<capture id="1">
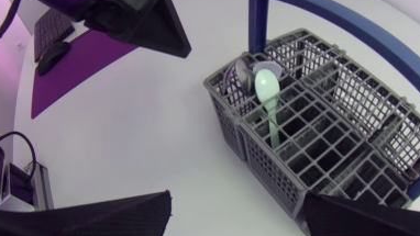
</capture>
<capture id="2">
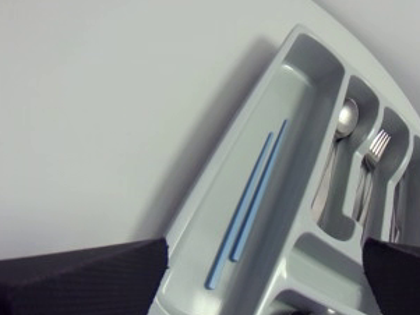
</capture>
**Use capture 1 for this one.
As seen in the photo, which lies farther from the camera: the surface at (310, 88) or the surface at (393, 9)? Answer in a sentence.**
Between the surface at (393, 9) and the surface at (310, 88), the one that lies farther from the camera is the surface at (393, 9).

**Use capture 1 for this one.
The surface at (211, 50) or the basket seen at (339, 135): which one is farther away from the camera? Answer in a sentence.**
Seen from the camera, of the surface at (211, 50) and the basket seen at (339, 135) the further one is the surface at (211, 50).

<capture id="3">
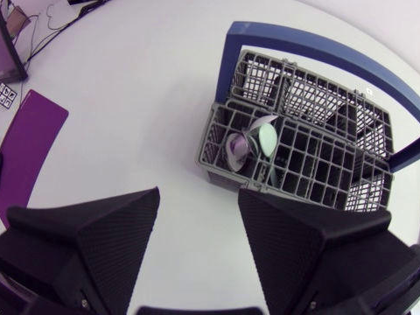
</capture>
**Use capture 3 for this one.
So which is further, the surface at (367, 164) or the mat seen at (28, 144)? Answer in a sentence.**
From the camera's viewpoint, the farther of the surface at (367, 164) and the mat seen at (28, 144) is the mat seen at (28, 144).

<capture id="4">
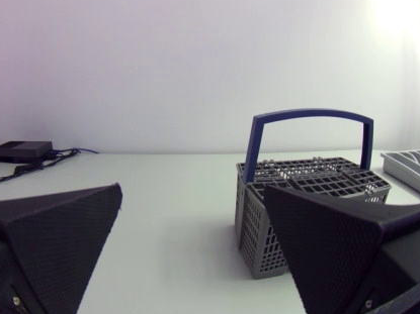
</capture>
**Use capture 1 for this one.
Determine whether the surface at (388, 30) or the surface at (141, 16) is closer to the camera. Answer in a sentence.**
Between the surface at (388, 30) and the surface at (141, 16), the one that comes first in depth is the surface at (141, 16).

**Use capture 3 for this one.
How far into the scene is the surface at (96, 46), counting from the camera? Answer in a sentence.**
Seen from the camera, the surface at (96, 46) lies at a depth of 39.2 centimetres.

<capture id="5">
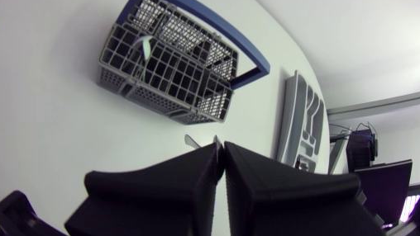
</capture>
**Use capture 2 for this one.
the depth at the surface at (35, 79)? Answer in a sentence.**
Looking through the camera, the surface at (35, 79) is about 25.6 centimetres away.

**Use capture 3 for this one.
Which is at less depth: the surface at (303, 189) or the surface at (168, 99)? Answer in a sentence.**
Comparing how far the surface at (303, 189) and the surface at (168, 99) are from the camera, the nearer is the surface at (303, 189).

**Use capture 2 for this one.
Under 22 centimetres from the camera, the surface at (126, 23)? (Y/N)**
N

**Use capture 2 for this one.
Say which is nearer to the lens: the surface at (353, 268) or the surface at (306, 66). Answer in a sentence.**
Out of the surface at (353, 268) and the surface at (306, 66), closest to the camera is the surface at (353, 268).

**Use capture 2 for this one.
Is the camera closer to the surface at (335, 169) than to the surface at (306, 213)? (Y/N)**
N

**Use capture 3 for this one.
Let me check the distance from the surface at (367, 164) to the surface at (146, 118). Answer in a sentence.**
The Euclidean distance from the surface at (367, 164) to the surface at (146, 118) measures 32.7 centimetres.

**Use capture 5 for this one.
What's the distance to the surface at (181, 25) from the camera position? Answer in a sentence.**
The camera's distance to the surface at (181, 25) comes out to 27.9 centimetres.

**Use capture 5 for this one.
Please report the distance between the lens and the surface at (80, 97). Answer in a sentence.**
The depth at the surface at (80, 97) is 27.6 centimetres.

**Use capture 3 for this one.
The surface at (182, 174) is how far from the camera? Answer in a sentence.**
The z-distance from the camera to the surface at (182, 174) is 29.3 centimetres.

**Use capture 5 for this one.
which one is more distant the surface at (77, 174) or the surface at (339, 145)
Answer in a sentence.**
Of the surface at (77, 174) and the surface at (339, 145), the more remote from the camera is the surface at (339, 145).

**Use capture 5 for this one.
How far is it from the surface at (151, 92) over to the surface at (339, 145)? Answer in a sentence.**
The real-world distance between the surface at (151, 92) and the surface at (339, 145) is approximately 144.6 centimetres.

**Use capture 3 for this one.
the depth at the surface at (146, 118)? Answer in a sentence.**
The surface at (146, 118) is at a depth of 32.2 centimetres.

